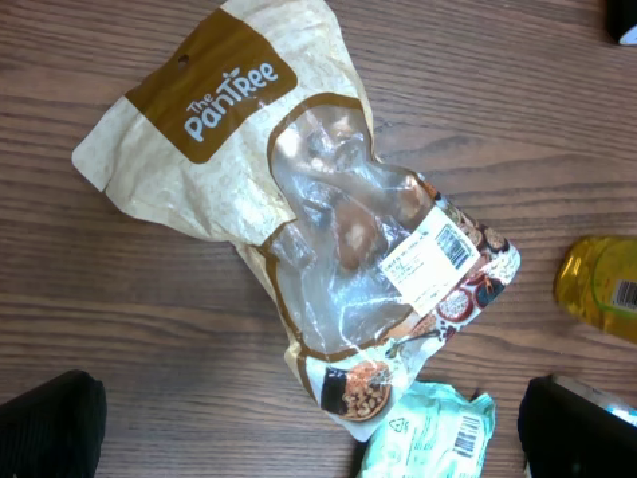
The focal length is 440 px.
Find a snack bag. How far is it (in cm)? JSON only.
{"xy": [228, 152], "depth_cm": 20.0}
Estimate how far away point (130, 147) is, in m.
0.211
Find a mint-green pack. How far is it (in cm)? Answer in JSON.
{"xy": [433, 434], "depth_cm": 25.9}
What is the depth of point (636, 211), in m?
0.298
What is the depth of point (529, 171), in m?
0.282
